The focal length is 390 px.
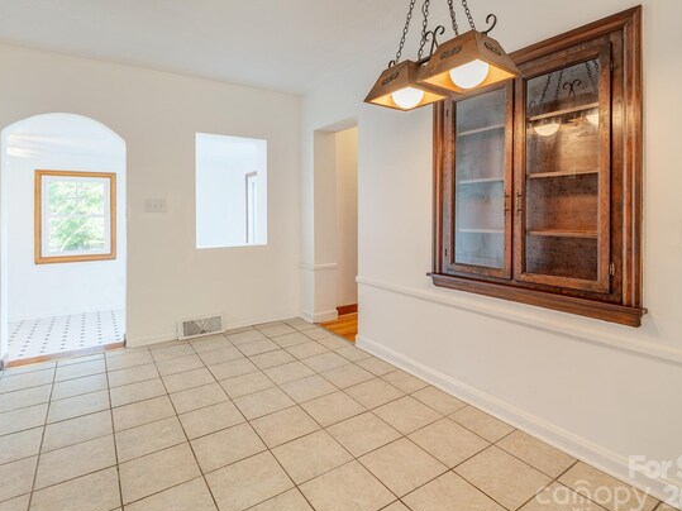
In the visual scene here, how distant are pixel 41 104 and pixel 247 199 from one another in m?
3.76

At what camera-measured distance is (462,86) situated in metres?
1.68

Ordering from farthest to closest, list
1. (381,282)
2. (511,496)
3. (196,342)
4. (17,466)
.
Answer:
1. (196,342)
2. (381,282)
3. (17,466)
4. (511,496)

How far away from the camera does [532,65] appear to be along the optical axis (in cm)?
210

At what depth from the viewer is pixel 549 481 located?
1.80 metres

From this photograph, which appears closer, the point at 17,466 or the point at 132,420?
the point at 17,466

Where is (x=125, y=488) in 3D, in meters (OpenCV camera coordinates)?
(-1.00, 1.09, 1.83)

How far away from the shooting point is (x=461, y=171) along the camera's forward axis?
2574 mm

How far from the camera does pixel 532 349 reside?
218 cm

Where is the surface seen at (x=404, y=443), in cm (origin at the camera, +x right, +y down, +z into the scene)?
(35, 104, 213)

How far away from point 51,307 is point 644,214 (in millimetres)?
6554

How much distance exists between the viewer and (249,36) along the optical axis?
122 inches

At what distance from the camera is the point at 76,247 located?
5.67m

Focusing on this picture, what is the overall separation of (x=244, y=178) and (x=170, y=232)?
331cm

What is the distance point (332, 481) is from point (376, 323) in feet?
5.64

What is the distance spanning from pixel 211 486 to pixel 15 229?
5.23 meters

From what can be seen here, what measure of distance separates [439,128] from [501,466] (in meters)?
2.08

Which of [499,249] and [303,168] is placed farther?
[303,168]

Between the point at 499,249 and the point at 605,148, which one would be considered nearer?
the point at 605,148

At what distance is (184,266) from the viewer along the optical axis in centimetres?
404

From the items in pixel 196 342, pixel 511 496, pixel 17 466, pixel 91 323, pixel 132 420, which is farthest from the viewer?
pixel 91 323

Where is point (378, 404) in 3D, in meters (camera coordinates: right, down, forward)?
(0.26, 0.99, 2.57)

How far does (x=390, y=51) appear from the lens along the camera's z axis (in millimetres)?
3123
